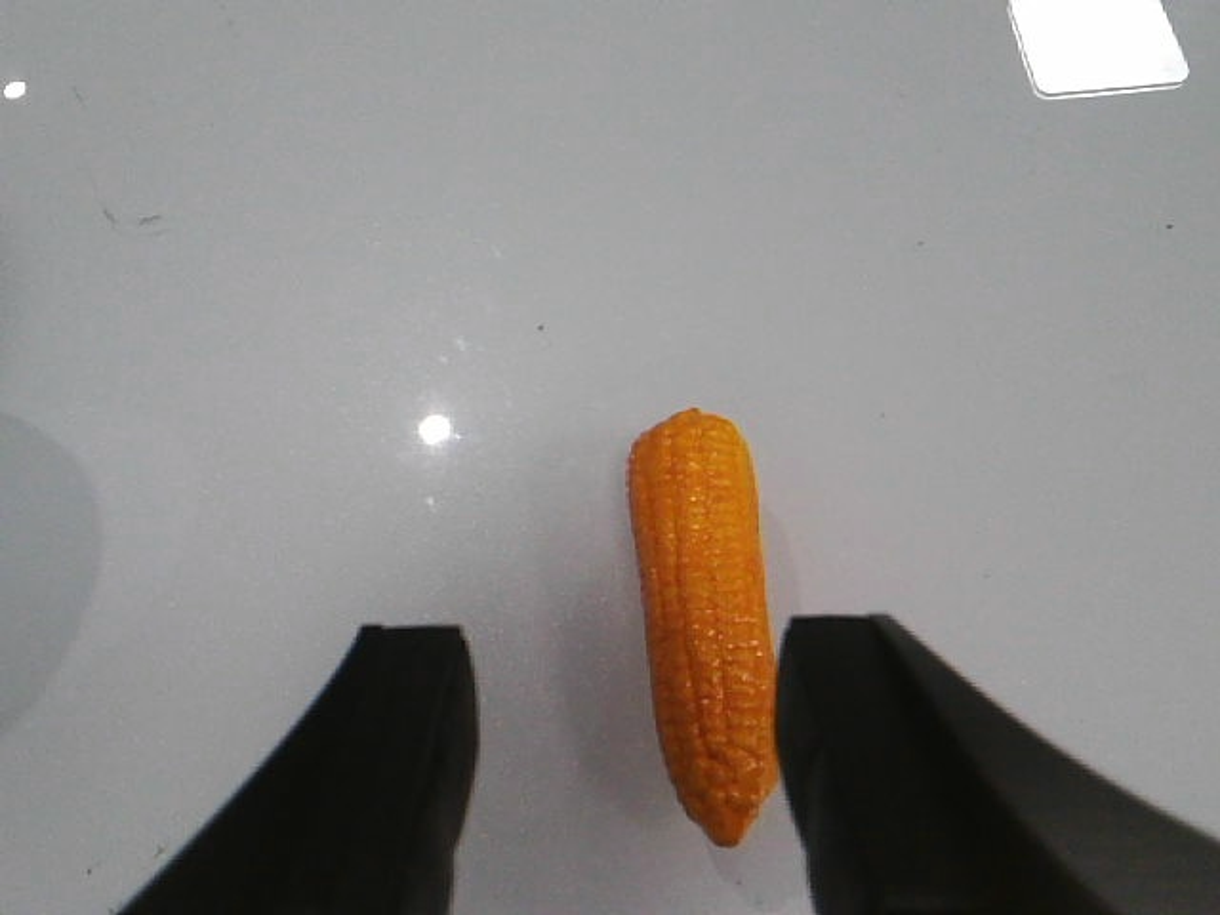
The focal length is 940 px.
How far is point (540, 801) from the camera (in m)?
0.31
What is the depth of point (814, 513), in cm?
34.3
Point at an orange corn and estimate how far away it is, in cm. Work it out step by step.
Pixel: (702, 620)
Opposite edges: (684, 411), (732, 847)
Apparent span = sqrt((732 - 684)**2 + (847 - 411)**2) = 439 px
Actual span ~ 13.6 cm
Distance = focal length * actual span / apparent span = 940 * 13.6 / 439 = 29.1 cm
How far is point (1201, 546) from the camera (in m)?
0.32
